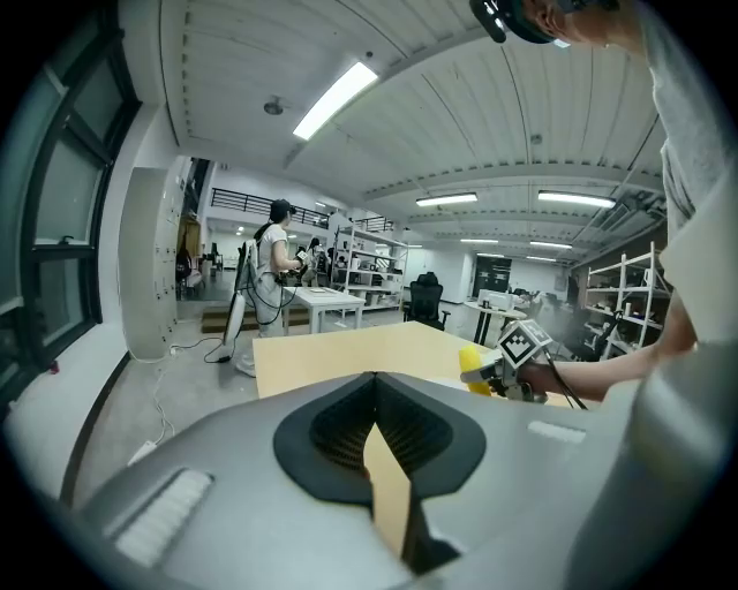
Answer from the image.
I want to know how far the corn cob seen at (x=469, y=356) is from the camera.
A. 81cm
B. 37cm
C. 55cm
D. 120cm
B
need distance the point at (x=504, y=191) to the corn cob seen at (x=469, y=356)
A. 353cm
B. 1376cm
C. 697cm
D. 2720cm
A
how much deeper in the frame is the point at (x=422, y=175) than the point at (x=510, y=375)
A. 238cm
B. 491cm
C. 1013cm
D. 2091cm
A
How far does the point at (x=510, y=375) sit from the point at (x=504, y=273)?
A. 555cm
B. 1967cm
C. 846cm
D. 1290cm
A
